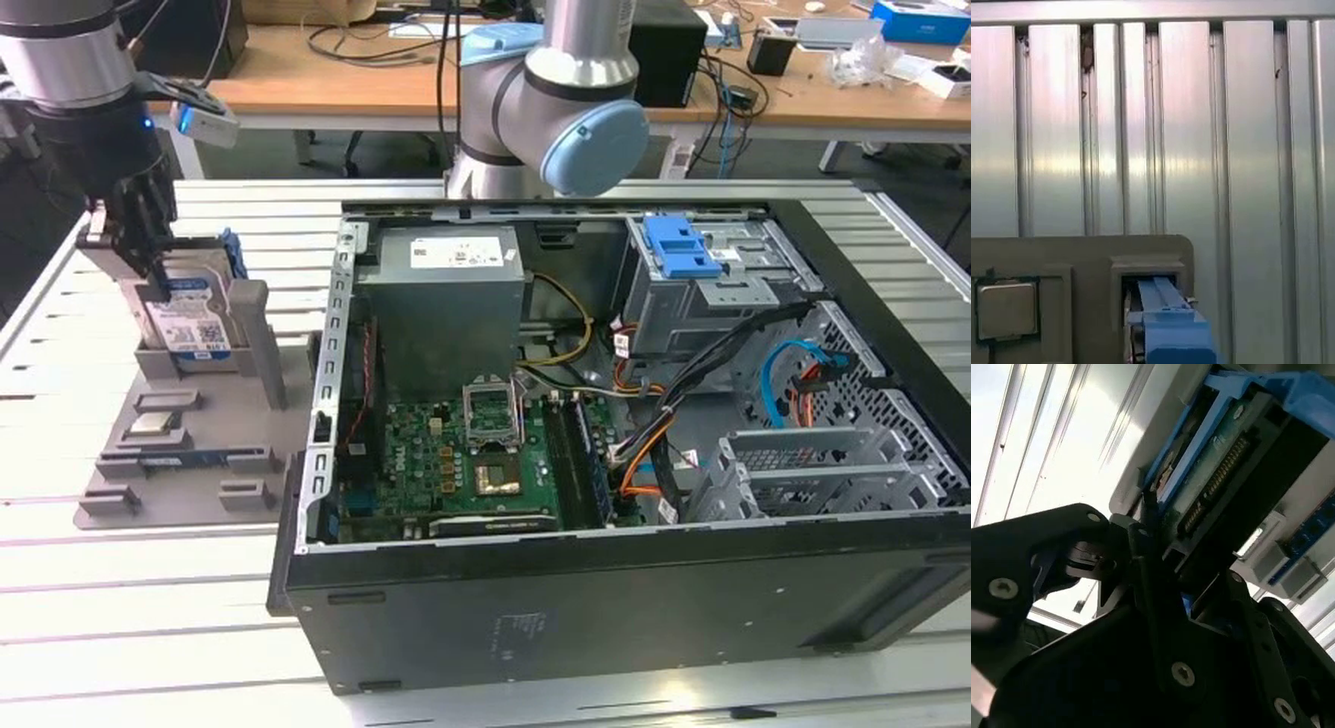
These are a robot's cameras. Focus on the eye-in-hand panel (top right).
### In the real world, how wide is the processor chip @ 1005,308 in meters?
I'd say 0.033 m.

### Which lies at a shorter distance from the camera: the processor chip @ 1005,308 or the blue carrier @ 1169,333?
The closer one is the blue carrier.

